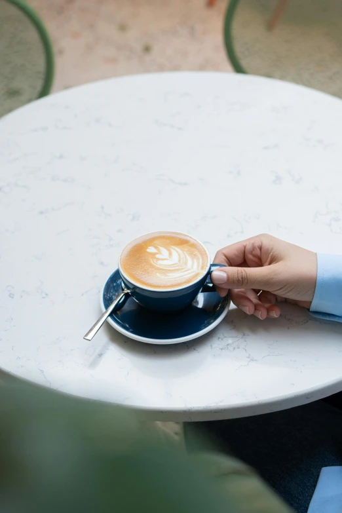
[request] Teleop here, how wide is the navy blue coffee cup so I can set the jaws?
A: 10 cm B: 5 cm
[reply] A
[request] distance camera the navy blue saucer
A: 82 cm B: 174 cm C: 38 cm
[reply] A
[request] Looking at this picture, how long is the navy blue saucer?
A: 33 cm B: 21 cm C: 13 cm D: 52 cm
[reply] C
